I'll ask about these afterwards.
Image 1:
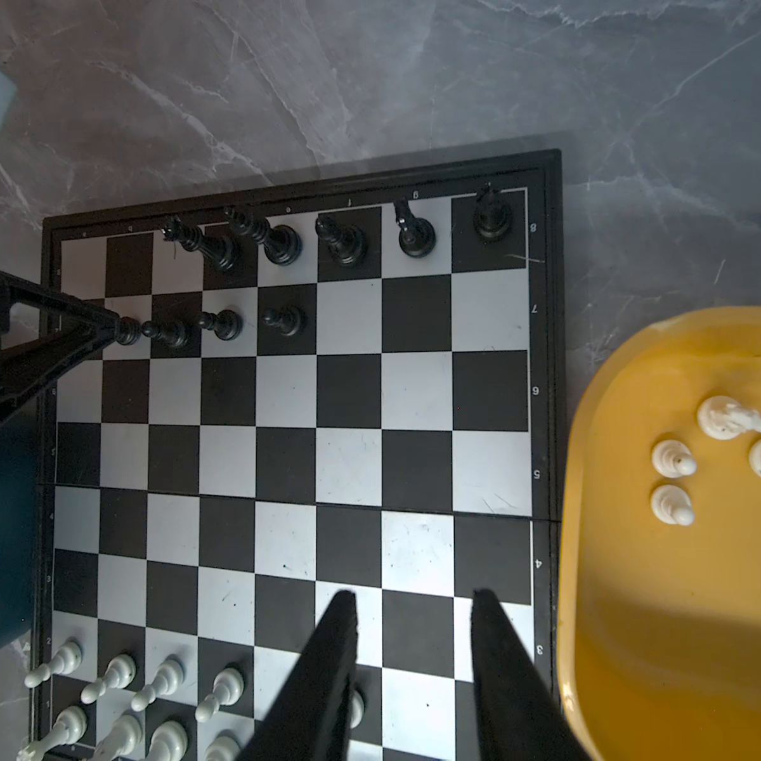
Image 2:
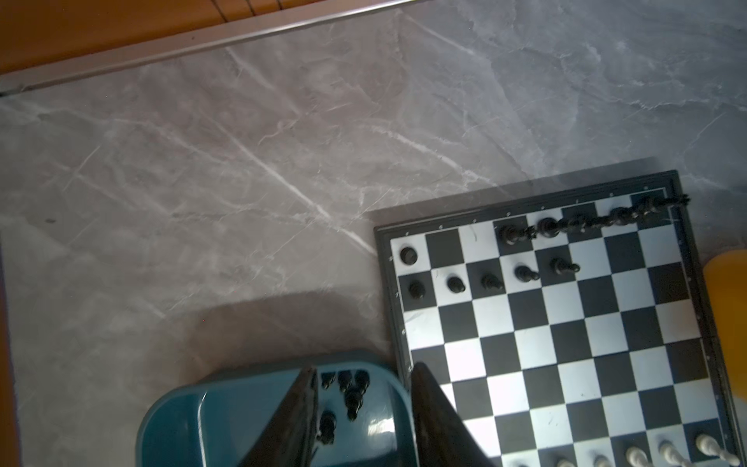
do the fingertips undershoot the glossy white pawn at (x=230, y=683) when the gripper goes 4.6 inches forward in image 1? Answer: No.
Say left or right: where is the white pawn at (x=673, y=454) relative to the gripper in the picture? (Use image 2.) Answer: Right.
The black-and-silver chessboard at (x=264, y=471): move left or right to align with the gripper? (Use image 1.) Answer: Right.
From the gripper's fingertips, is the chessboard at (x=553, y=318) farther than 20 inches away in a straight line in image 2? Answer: No.
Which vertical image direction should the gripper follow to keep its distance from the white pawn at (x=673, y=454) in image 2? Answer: Up.
